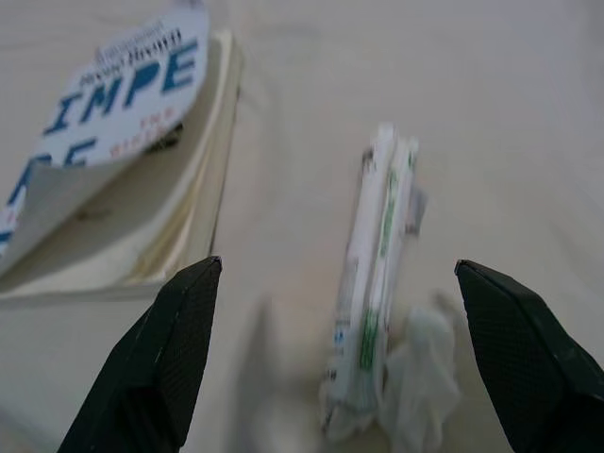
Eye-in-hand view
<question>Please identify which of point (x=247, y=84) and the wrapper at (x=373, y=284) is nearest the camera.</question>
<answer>The wrapper at (x=373, y=284).</answer>
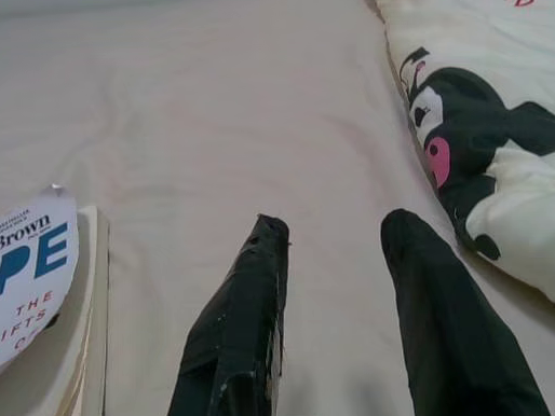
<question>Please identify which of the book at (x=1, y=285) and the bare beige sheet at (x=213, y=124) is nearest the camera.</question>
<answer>The book.</answer>
